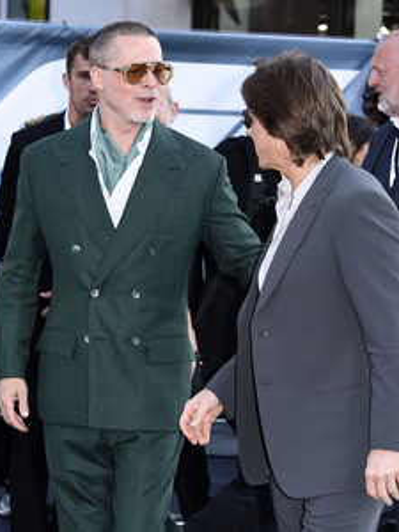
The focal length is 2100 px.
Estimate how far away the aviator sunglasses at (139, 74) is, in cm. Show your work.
Opposite edges: (99, 67), (173, 67)
Real size: about 17.6 cm
Apparent size = 173 - 99 = 74 px
Depth = focal length * real size / apparent size = 2100 * 17.6 / 74 = 499.5 cm
